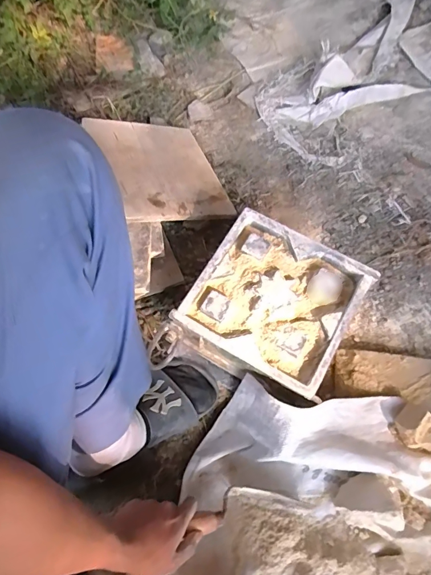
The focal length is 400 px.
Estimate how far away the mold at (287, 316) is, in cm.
64.1
